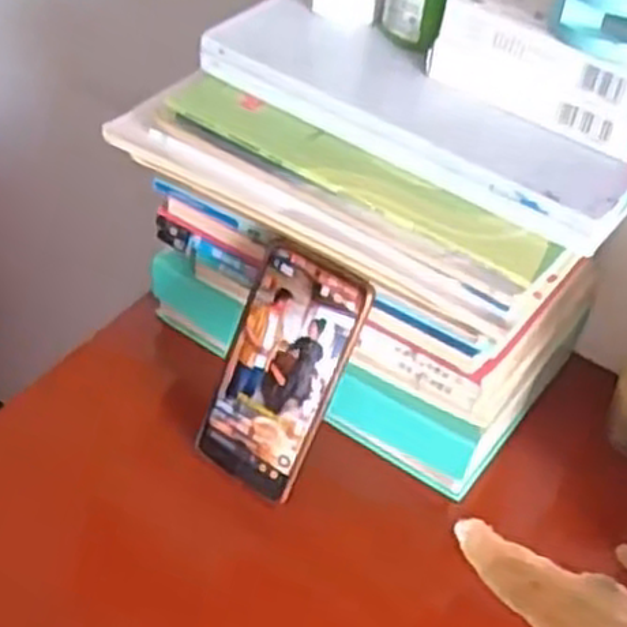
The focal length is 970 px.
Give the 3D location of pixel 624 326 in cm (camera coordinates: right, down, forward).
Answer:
(23.6, 1.0, 74.2)

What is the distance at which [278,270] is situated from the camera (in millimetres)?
608

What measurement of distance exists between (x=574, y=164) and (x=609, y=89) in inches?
1.99

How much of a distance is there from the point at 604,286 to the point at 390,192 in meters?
0.253

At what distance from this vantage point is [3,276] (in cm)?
149.3

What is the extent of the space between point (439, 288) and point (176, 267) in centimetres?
23.9

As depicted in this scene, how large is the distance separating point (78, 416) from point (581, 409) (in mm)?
398

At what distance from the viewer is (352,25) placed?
656 mm

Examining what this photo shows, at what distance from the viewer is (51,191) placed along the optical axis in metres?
1.403

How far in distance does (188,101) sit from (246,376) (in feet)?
0.587

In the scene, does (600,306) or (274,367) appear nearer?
(274,367)

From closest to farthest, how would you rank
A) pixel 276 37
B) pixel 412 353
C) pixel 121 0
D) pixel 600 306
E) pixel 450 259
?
pixel 450 259 → pixel 412 353 → pixel 276 37 → pixel 600 306 → pixel 121 0

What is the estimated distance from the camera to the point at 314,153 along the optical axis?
0.590m

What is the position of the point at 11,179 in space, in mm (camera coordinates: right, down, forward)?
(-432, -192, 1384)

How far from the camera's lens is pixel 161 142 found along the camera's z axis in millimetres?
617

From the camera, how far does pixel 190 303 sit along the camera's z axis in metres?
0.728

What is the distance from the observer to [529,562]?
63.3cm

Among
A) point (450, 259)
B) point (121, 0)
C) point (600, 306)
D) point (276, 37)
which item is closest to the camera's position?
point (450, 259)

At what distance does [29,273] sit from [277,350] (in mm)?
960

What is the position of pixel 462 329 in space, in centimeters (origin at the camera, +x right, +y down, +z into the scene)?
(8.6, 0.9, 56.5)

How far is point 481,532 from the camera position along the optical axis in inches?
25.52

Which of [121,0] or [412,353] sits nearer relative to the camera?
[412,353]
